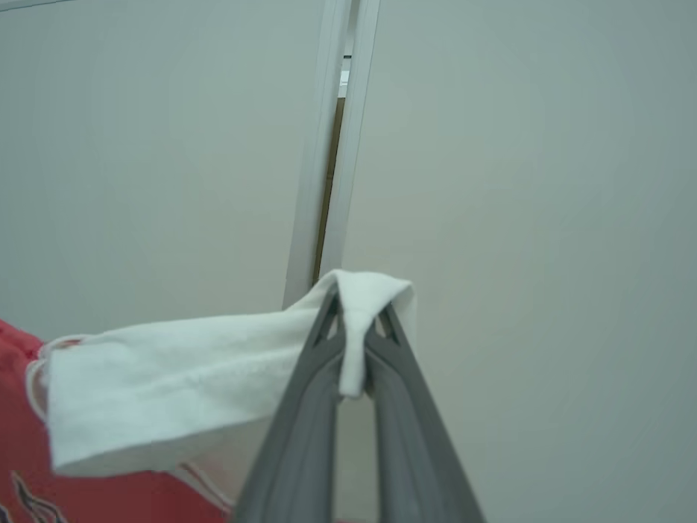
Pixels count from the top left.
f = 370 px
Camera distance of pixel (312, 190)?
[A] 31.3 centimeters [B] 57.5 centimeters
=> [B] 57.5 centimeters
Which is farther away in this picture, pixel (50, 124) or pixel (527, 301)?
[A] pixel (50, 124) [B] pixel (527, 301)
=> [A] pixel (50, 124)
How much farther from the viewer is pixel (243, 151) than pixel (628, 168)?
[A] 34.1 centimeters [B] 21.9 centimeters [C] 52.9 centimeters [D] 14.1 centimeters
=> [D] 14.1 centimeters
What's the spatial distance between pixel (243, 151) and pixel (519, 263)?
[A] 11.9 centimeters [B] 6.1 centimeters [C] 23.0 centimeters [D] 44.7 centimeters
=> [D] 44.7 centimeters
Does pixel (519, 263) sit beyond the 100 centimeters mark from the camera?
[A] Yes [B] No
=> [B] No
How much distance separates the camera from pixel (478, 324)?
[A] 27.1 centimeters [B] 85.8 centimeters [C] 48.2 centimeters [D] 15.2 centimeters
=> [C] 48.2 centimeters
